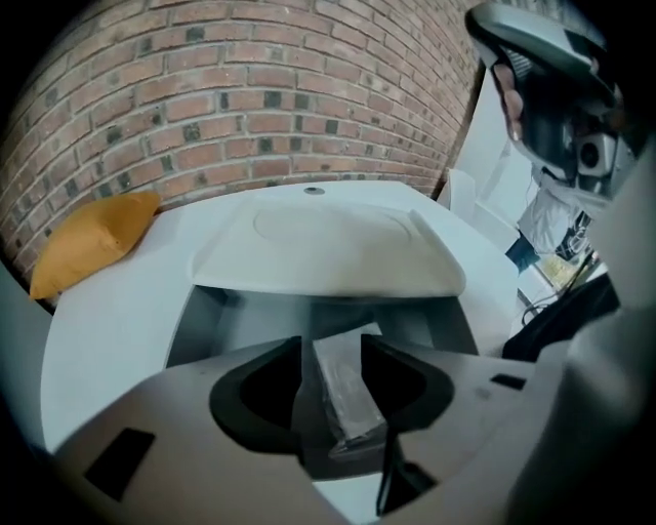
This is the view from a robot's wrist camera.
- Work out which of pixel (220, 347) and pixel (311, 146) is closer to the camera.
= pixel (220, 347)
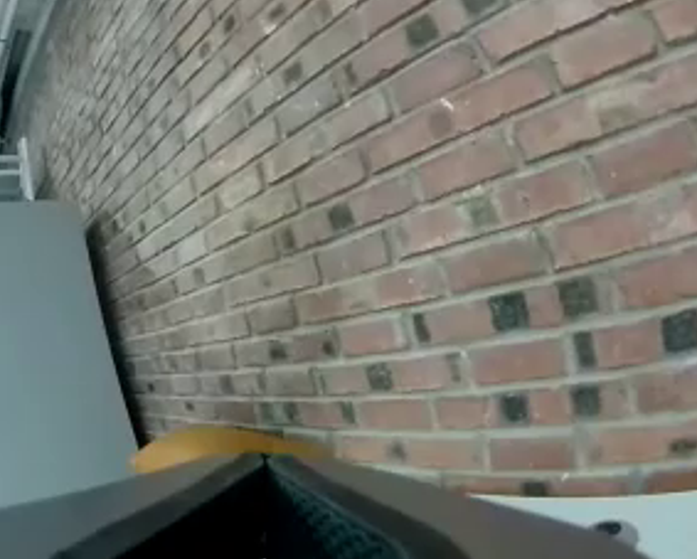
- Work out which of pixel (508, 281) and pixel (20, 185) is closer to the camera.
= pixel (508, 281)
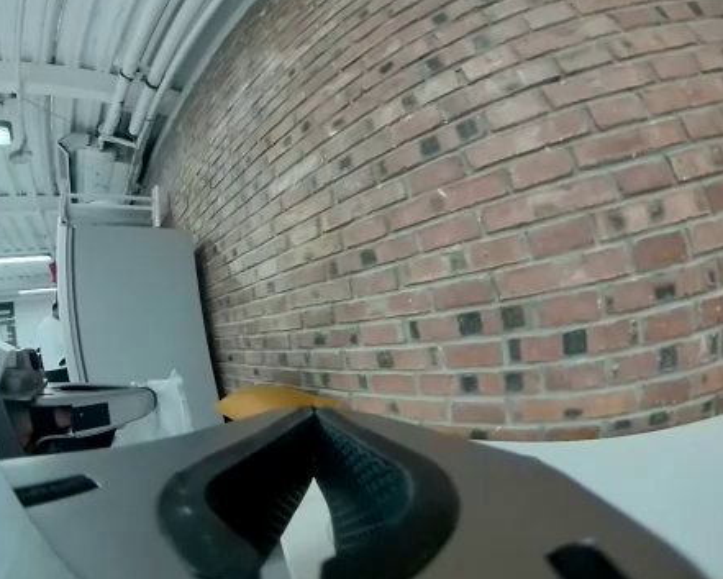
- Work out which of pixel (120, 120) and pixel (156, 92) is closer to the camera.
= pixel (156, 92)
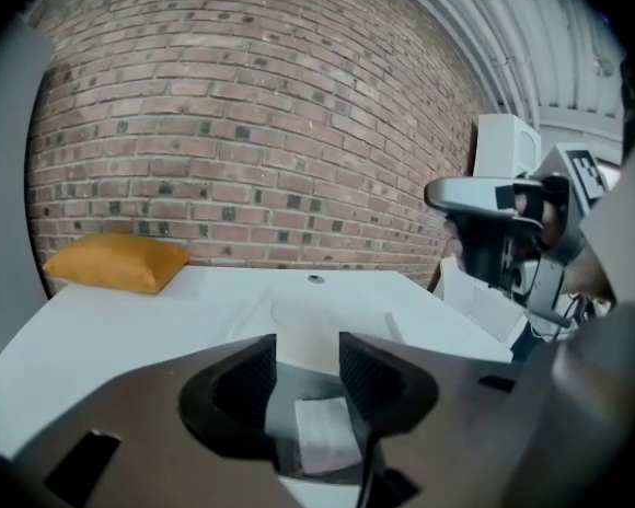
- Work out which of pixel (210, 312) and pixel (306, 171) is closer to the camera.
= pixel (210, 312)
